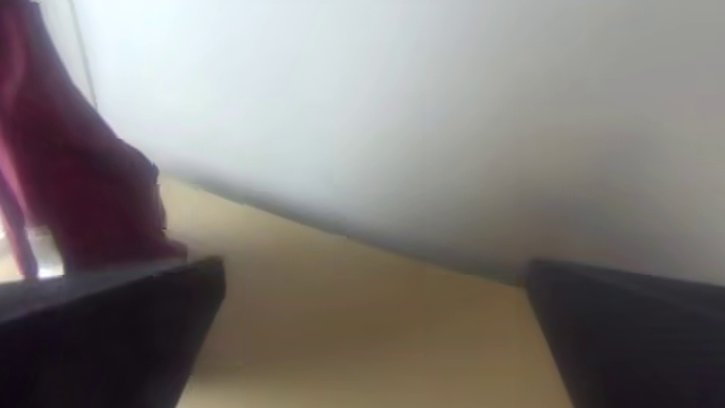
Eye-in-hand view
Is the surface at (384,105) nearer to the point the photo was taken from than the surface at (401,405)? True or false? false
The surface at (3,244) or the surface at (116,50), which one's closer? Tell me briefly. Looks like the surface at (3,244).
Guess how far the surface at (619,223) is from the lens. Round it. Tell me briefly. Estimated at 59 centimeters.
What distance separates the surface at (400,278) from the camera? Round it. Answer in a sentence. I'd estimate 62 centimeters.
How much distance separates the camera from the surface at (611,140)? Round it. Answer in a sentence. The depth is 54 centimeters.
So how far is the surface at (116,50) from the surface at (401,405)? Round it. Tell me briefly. Approximately 96 centimeters.
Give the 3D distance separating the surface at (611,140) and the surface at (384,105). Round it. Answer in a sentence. It comes to 32 centimeters.
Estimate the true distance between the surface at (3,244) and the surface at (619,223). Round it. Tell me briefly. Estimated: 97 centimeters.
